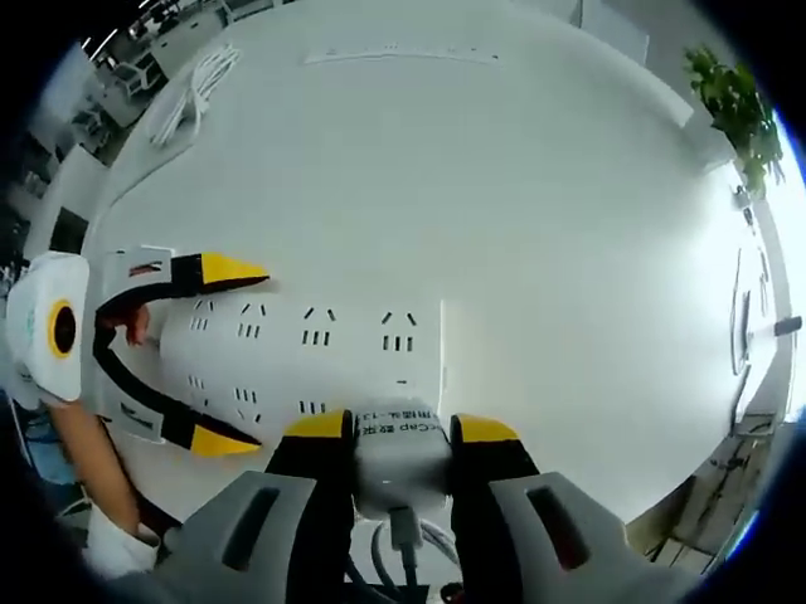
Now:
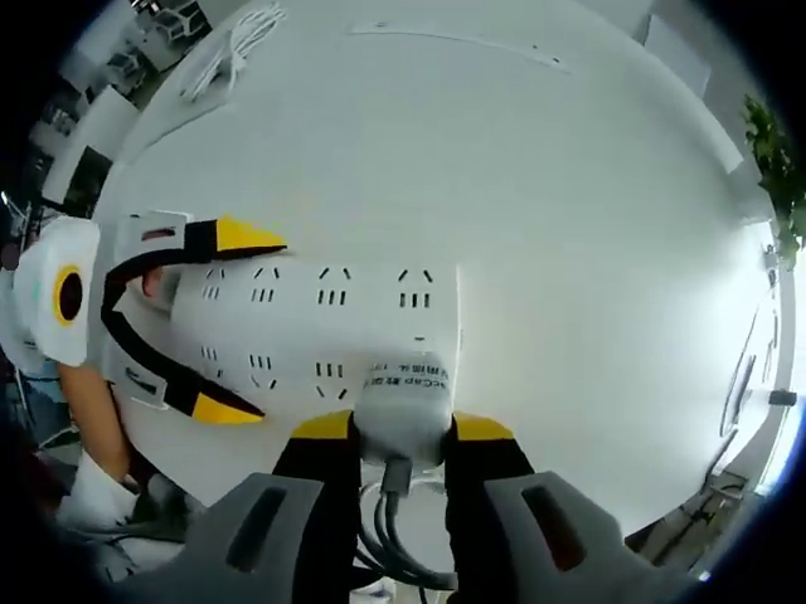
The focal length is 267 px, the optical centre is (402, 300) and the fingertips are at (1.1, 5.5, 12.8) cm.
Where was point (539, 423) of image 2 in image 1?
[539, 419]
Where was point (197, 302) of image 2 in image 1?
[185, 335]
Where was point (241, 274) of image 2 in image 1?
[228, 308]
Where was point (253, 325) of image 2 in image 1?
[240, 358]
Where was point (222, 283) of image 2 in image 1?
[210, 315]
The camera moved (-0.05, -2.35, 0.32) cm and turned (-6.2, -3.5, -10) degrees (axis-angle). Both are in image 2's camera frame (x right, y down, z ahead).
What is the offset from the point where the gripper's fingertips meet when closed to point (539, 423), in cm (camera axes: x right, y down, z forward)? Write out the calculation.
In image 1: (539, 419)
Lens distortion: too large to triangulate
Depth: about 16.1 cm
Right of the camera: about 10.0 cm
Down from the camera: about 9.0 cm
Offset = (right, down, depth) - fingertips = (10.0, 9.0, 16.1) - (1.1, 5.5, 12.8) = (8.9, 3.5, 3.3) cm
If I closed now, would that point be between the fingertips? no
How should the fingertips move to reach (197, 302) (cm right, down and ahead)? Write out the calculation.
In image 1: (185, 335)
Lens distortion: too large to triangulate
Depth: about 14.6 cm
Right of the camera: about -14.4 cm
Down from the camera: about 0.1 cm
Offset = (right, down, depth) - fingertips = (-14.4, 0.1, 14.6) - (1.1, 5.5, 12.8) = (-15.5, -5.4, 1.8) cm
If I closed now, would that point be between the fingertips? no
